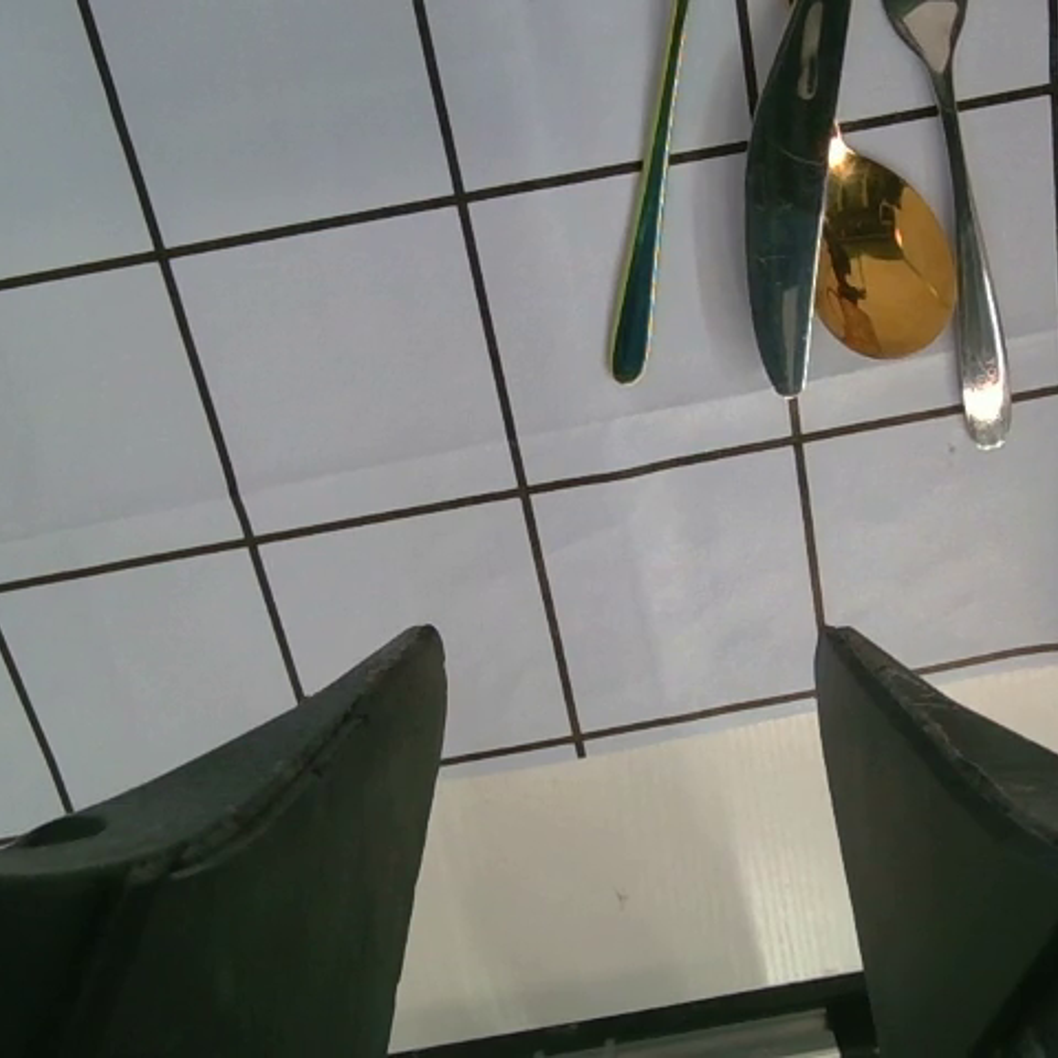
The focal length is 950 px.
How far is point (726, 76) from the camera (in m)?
0.248
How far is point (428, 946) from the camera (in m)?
0.329
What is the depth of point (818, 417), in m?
0.278
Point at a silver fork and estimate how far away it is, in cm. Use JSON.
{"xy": [981, 373], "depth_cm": 27.7}
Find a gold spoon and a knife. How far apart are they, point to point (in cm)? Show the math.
Gold spoon: pixel (884, 263), depth ≈ 24.7 cm
Knife: pixel (787, 155), depth ≈ 24.6 cm
Gap across the image ≈ 3.8 cm
Depth gap = 24.7 - 24.6 = 0.1 cm
Distance = sqrt(gap across the image^2 + depth gap^2) = sqrt(3.8^2 + 0.1^2) = 3.8 cm
